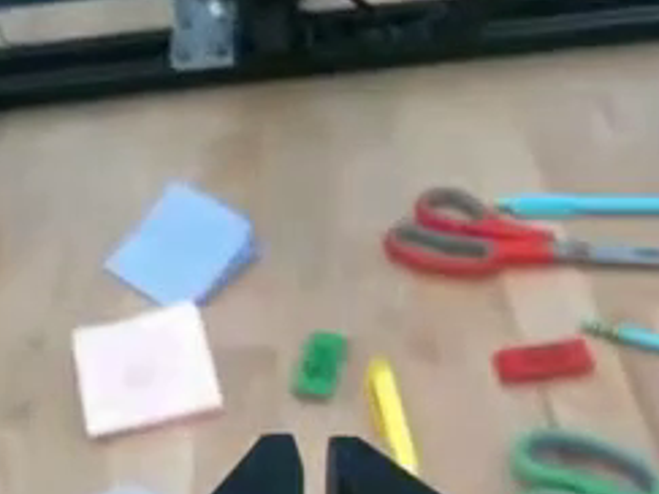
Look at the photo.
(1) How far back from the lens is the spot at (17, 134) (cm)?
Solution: 68.8 cm
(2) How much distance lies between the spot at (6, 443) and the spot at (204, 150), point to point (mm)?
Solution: 278 mm
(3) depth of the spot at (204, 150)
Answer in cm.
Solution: 65.9 cm
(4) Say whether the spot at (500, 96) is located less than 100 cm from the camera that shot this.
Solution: yep
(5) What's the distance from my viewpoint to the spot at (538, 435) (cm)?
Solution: 44.9 cm
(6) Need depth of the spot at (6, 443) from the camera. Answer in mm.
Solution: 465 mm
